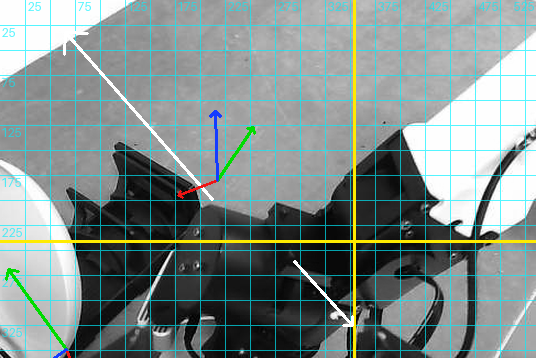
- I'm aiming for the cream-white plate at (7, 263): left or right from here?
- Left.
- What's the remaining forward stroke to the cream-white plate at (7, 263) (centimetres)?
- ~32.8 centimetres.
